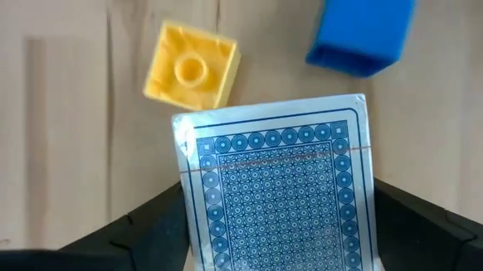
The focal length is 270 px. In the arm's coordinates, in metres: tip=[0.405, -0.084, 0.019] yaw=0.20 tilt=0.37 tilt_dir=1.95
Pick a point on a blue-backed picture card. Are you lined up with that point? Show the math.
Blue-backed picture card: pixel (280, 207)
Where the gripper would land: (284, 192)
Gap right in the image ≈ -0.002 m
Gap up in the image ≈ -0.002 m
Image right, in the arm's axes = (cos(yaw), sin(yaw)) = (cos(0.20), sin(0.20)) = (0.980, 0.199)
Image up, in the arm's axes = (-sin(yaw), cos(yaw)) = (-0.199, 0.980)
Move = gap right × image right + gap up × image up = -0.002 × (0.980, 0.199) + (-0.002) × (-0.199, 0.980) = (-0.002, -0.002) m
Target = tip + move = (0.405, -0.084) + (-0.002, -0.002) = (0.403, -0.086) m
Distance to move = √((-0.002)² + (-0.002)²) = 0.003 m
Lined up (within 0.02 m)? 0.003 < 0.02, so yes
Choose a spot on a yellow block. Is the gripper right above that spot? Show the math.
Yellow block: pixel (192, 76)
Where the gripper would land: (284, 192)
Gap right in the image ≈ -0.038 m
Gap up in the image ≈ 0.048 m
Image right, in the arm's axes = (cos(yaw), sin(yaw)) = (cos(0.20), sin(0.20)) = (0.980, 0.199)
Image up, in the arm's axes = (-sin(yaw), cos(yaw)) = (-0.199, 0.980)
Move = gap right × image right + gap up × image up = -0.038 × (0.980, 0.199) + 0.048 × (-0.199, 0.980) = (-0.047, 0.039) m
Target = tip + move = (0.405, -0.084) + (-0.047, 0.039) = (0.358, -0.045) m
Distance to move = √((-0.047)² + 0.039²) = 0.061 m
Lined up (within 0.02 m)? 0.061 ≥ 0.02, so no
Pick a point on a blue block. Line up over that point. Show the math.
Blue block: pixel (359, 33)
Where the gripper would land: (284, 192)
Gap right in the image ≈ 0.027 m
Gap up in the image ≈ 0.060 m
Image right, in the arm's axes = (cos(yaw), sin(yaw)) = (cos(0.20), sin(0.20)) = (0.980, 0.199)
Image up, in the arm's axes = (-sin(yaw), cos(yaw)) = (-0.199, 0.980)
Move = gap right × image right + gap up × image up = 0.027 × (0.980, 0.199) + 0.060 × (-0.199, 0.980) = (0.015, 0.064) m
Target = tip + move = (0.405, -0.084) + (0.015, 0.064) = (0.420, -0.020) m
Distance to move = √(0.015² + 0.064²) = 0.066 m
Lined up before moving (within 0.02 m)? 0.066 ≥ 0.02, so no
